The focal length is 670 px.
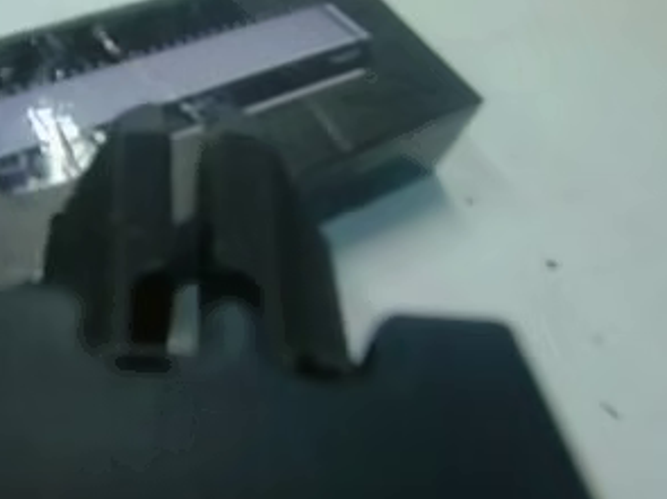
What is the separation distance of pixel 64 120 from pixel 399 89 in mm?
68

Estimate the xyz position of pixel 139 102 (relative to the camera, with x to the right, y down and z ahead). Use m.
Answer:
(-0.036, -0.027, 0.119)

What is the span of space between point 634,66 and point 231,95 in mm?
124

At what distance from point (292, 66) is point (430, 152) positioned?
35 mm

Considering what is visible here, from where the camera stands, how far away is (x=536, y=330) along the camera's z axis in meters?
0.141

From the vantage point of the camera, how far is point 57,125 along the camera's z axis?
111mm

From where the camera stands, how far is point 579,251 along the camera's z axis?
0.155m

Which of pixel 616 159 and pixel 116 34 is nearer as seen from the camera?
pixel 116 34

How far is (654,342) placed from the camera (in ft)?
0.481

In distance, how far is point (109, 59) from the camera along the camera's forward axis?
12.2 centimetres

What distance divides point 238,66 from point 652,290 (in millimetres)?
96

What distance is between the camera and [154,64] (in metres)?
0.125

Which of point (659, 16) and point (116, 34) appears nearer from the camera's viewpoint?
point (116, 34)

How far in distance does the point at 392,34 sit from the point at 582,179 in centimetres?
5.6

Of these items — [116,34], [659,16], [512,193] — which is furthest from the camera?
[659,16]

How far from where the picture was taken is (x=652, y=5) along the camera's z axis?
21.9cm

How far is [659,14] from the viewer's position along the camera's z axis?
21.7 centimetres

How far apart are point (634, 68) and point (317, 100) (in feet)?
0.350

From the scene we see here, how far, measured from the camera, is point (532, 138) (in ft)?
0.561

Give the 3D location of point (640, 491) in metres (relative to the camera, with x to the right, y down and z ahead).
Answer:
(0.050, 0.040, 0.128)

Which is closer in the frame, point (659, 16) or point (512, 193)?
point (512, 193)

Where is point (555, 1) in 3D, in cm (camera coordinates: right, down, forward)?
(6.5, -7.4, 21.0)

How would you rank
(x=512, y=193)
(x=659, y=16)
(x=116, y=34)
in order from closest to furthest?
1. (x=116, y=34)
2. (x=512, y=193)
3. (x=659, y=16)
